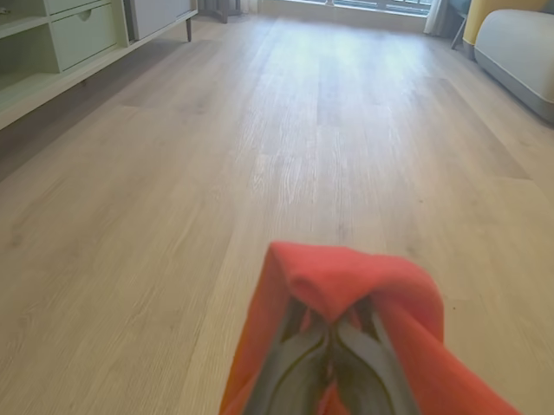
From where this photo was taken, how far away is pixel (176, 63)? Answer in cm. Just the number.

229.3

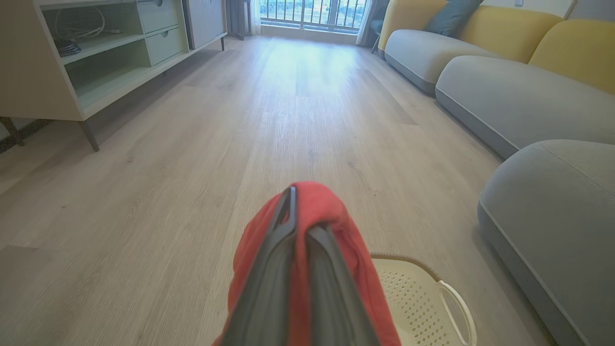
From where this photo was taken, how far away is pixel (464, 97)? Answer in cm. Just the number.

140.5

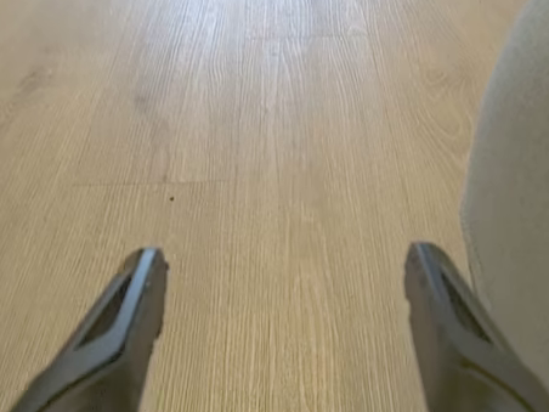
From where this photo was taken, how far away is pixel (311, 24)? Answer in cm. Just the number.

92.1

